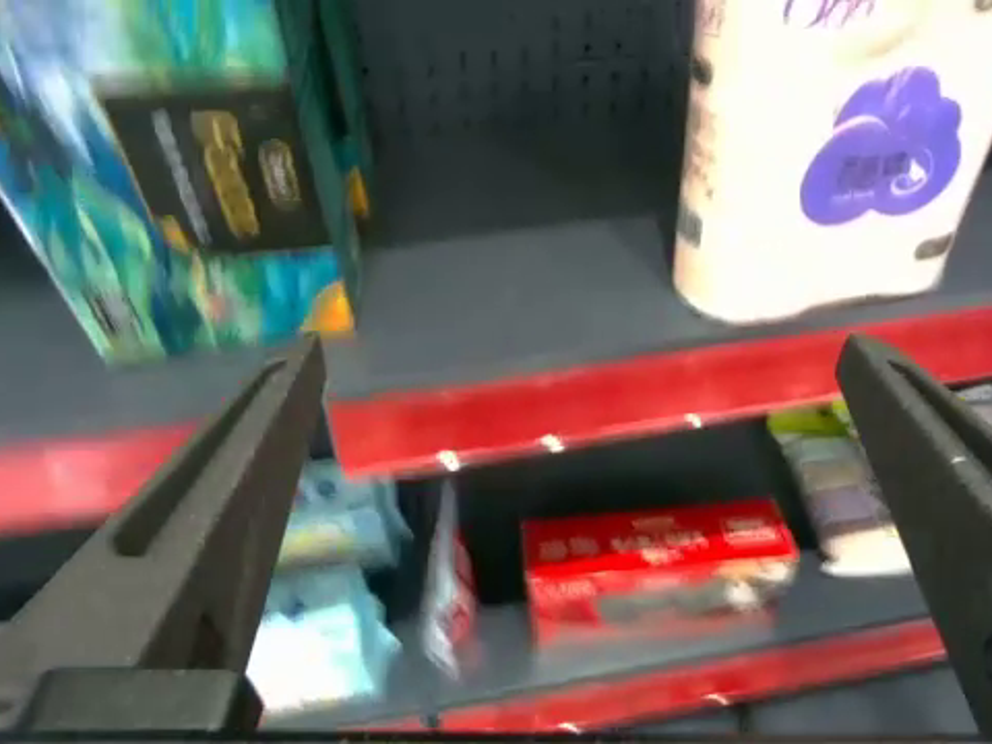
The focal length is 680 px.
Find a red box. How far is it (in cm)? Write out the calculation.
Position in the image: (670, 569)
Edges: (528, 584), (795, 559)
Apparent span = √((795 - 528)² + (584 - 559)²) = 268 px
Physical span ≈ 24.0 cm
Depth = focal length · physical span / apparent span = 680 · 24.0 / 268 = 60.9 cm
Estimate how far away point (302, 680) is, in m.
0.602
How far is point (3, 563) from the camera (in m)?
0.818
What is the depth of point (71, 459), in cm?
33.9
